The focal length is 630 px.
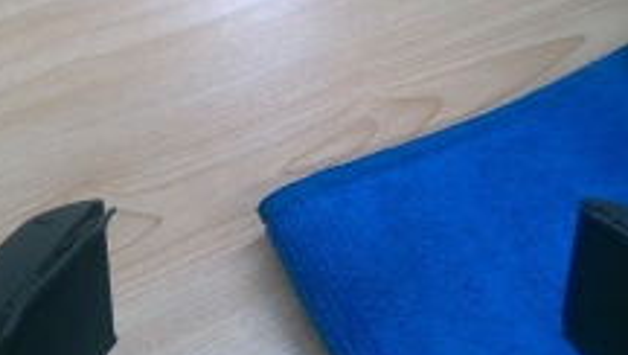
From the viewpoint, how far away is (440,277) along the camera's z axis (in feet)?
0.542

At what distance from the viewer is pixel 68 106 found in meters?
0.184

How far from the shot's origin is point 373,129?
0.199 meters

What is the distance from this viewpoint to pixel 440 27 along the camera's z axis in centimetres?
23.2

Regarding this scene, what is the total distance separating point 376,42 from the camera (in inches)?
8.74

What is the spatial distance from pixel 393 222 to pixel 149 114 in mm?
79

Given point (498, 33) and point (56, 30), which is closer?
point (56, 30)

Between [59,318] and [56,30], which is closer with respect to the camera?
[59,318]

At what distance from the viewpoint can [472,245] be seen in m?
0.173

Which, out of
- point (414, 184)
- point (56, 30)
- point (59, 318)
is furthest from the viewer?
point (56, 30)

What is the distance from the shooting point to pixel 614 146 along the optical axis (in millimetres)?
202

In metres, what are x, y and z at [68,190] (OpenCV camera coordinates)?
(-0.067, 0.004, 0.167)

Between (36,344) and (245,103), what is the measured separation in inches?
5.35

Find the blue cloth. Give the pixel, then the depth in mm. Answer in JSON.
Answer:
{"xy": [472, 266], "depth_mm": 169}

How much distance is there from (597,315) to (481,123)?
10.8cm

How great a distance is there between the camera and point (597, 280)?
0.096 meters

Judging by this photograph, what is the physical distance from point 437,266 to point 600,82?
95 millimetres

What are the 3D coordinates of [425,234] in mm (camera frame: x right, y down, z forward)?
(30, 15, 171)
